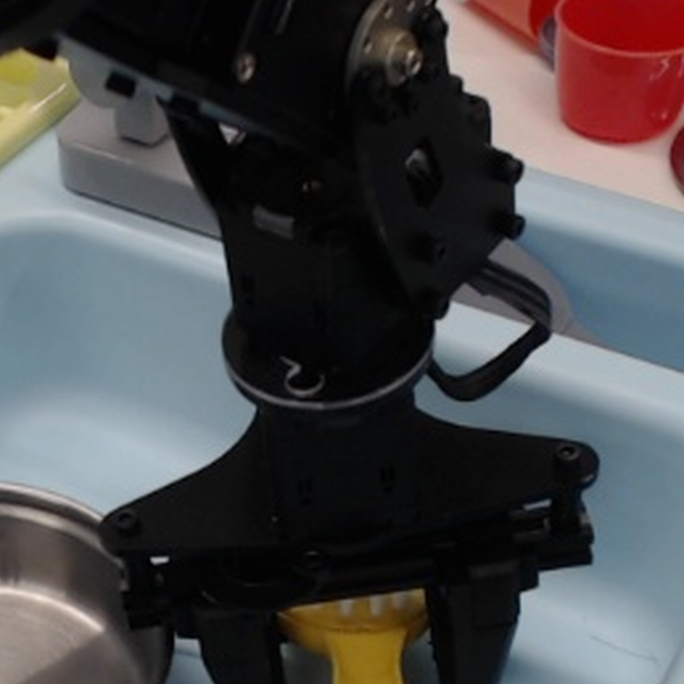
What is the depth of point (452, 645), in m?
0.37
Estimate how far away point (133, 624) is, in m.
0.35
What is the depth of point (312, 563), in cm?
34.5
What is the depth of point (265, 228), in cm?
27.4
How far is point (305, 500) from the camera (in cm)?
31.7
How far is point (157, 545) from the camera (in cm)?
33.1
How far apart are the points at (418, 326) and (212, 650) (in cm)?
8.8
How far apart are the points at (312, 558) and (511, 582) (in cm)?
4.2
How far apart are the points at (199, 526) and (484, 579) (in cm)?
6.0
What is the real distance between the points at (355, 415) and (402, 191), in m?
0.05
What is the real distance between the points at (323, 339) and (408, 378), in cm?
1.8
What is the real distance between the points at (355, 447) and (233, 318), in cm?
3.4
